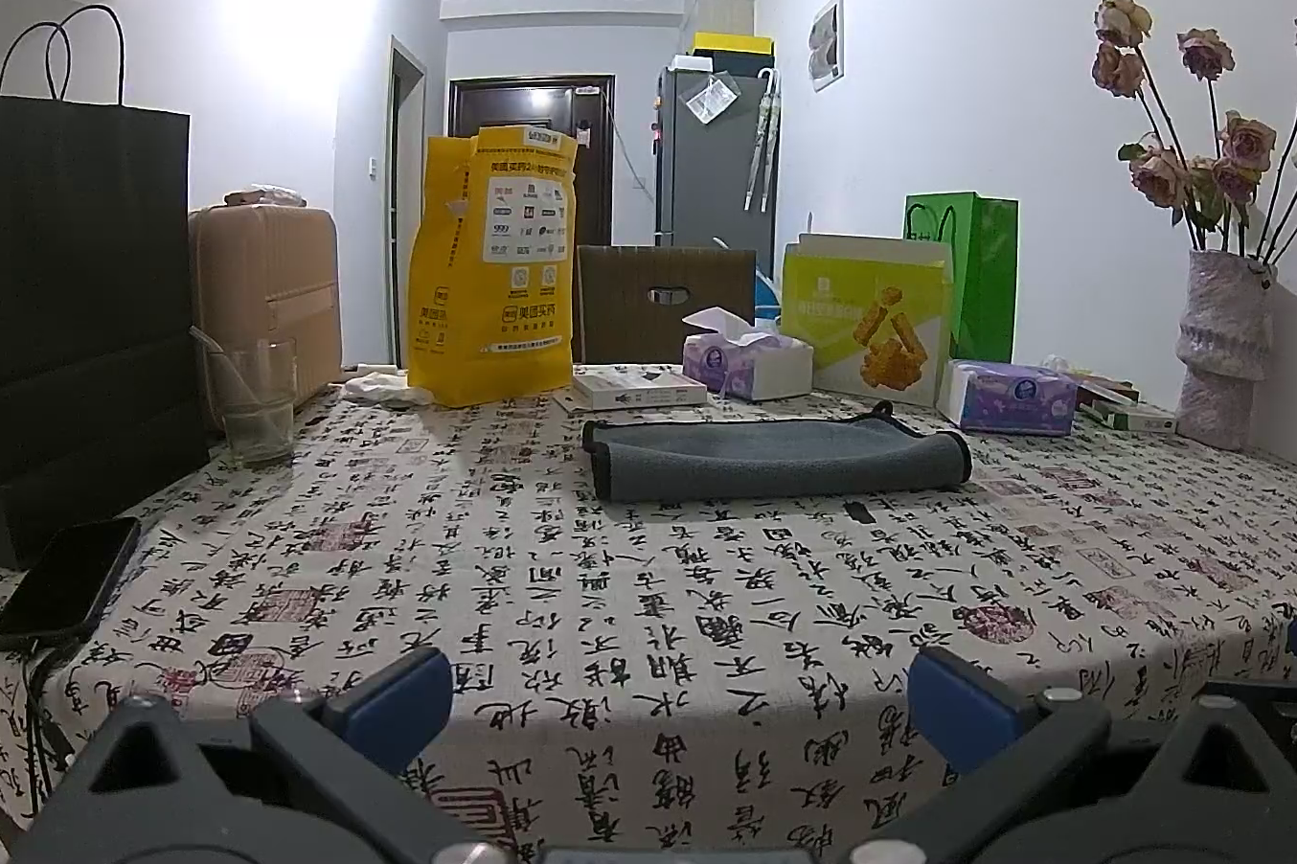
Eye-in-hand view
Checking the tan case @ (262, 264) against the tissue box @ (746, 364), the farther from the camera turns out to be the tissue box.
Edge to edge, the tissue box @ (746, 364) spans 8.0 cm.
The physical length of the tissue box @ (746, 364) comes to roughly 15.6 cm.
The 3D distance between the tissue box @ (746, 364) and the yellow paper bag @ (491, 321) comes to 27.9 cm.
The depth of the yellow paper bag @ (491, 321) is 72.8 cm.
